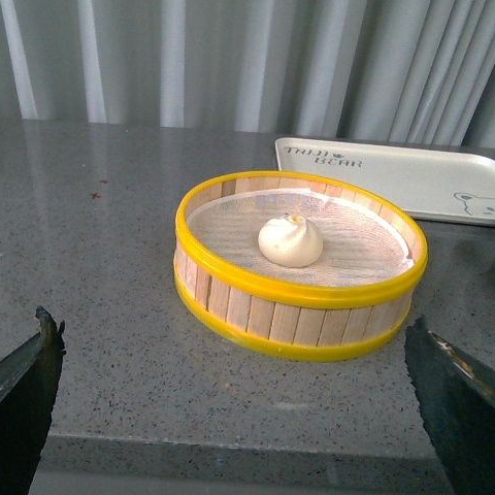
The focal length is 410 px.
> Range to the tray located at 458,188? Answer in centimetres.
About 63.1 centimetres
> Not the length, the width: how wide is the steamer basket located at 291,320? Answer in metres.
About 0.185 metres
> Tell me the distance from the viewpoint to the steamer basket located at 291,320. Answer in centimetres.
About 29.1 centimetres
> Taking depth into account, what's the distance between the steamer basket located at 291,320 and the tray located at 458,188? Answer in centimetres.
About 50.4 centimetres
